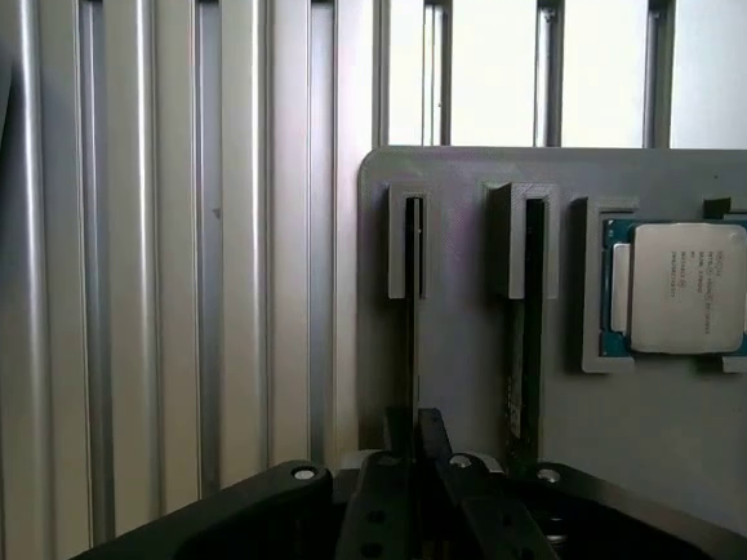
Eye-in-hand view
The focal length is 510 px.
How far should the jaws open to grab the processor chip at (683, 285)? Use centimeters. 3.8 centimeters
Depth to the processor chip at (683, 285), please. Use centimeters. 16.1 centimeters
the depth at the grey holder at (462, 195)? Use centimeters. 17.3 centimeters
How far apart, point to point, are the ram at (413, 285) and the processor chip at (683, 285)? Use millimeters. 87 millimeters
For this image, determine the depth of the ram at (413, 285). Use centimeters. 15.2 centimeters
